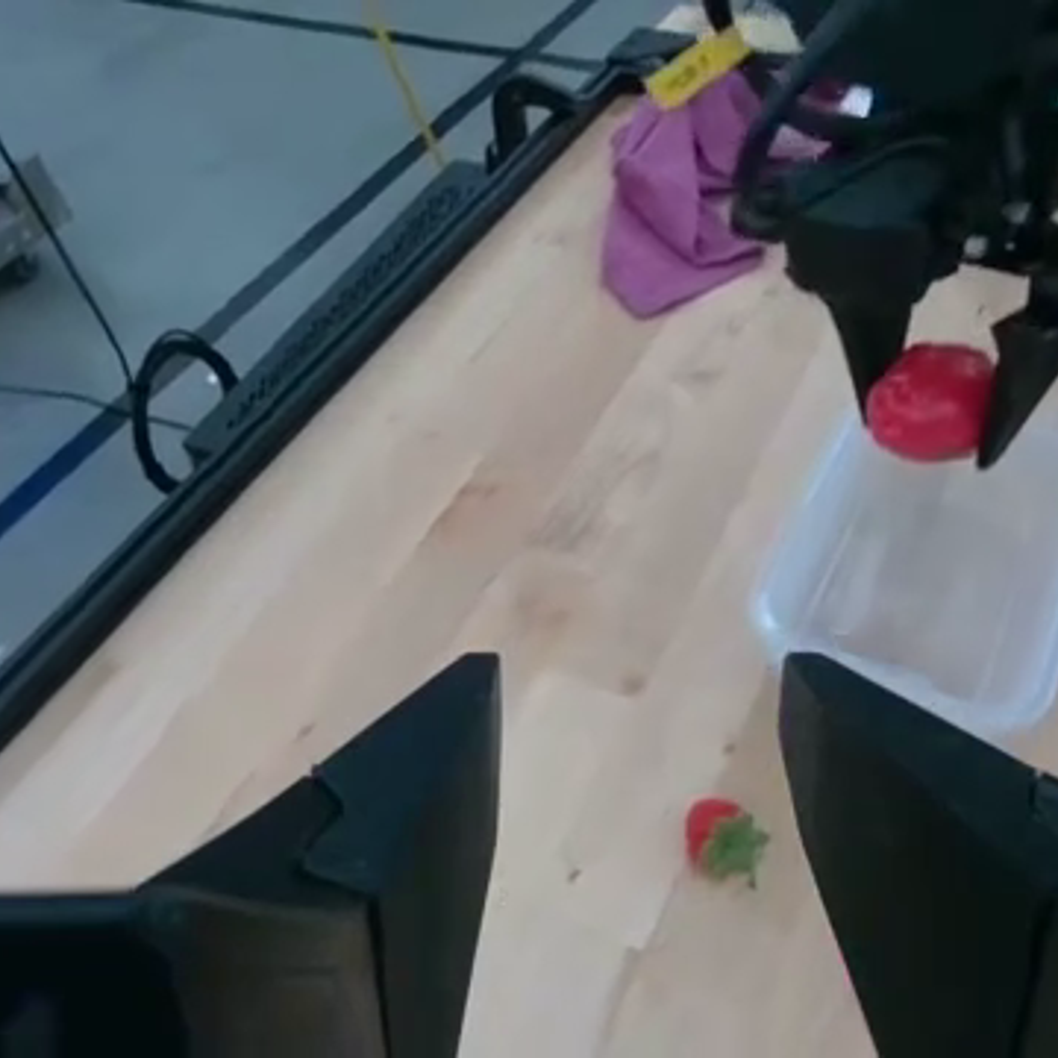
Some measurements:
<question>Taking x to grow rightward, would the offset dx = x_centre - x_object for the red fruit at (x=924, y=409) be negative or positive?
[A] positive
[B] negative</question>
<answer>B</answer>
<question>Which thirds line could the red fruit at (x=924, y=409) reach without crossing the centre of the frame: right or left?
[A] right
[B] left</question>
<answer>A</answer>
